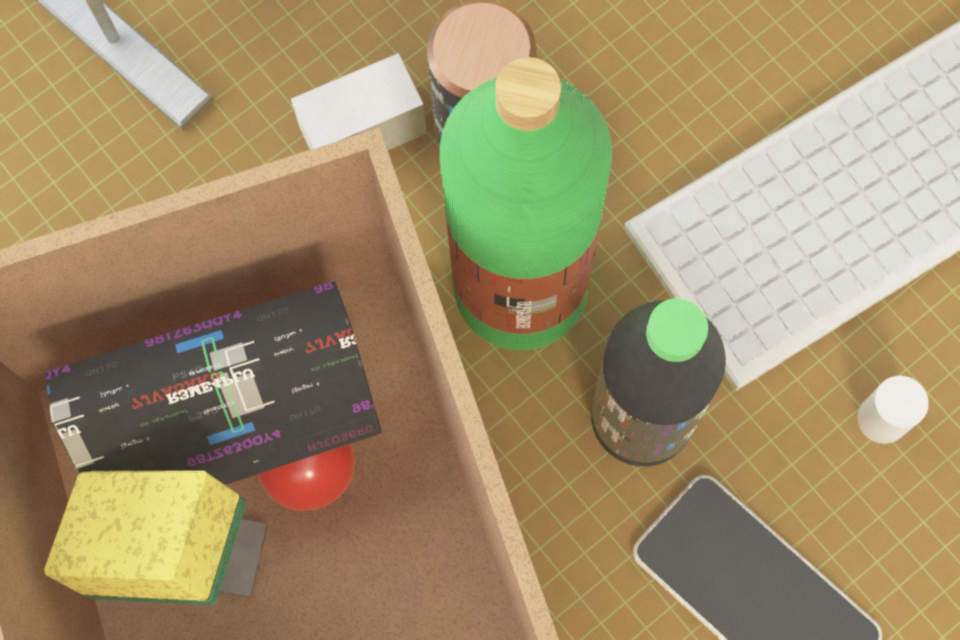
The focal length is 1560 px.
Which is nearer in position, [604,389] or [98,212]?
[604,389]

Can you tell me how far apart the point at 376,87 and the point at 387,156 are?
208 mm

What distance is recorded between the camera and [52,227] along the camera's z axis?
103.6 cm

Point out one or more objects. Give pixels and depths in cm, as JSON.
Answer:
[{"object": "keyboard", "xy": [819, 213], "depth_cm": 101.3}, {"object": "box", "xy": [221, 393], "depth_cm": 85.7}]

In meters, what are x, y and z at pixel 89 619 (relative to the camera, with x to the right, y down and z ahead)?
(-0.234, 0.179, 0.933)

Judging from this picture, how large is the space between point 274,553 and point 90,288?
0.701ft

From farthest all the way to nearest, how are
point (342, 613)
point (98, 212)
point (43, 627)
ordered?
1. point (98, 212)
2. point (342, 613)
3. point (43, 627)

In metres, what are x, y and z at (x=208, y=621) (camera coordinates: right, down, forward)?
(-0.167, 0.186, 0.961)

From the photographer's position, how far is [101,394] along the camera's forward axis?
2.770 feet

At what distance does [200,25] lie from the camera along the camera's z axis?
1.075 meters

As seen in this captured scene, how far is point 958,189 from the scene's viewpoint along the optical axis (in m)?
1.016

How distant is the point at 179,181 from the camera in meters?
1.043

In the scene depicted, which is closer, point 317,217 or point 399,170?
point 317,217

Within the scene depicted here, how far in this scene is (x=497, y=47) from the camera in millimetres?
933

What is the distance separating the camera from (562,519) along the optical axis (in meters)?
0.978

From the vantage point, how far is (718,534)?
0.966 m

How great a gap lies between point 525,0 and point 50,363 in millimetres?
403

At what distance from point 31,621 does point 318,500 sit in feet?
0.638
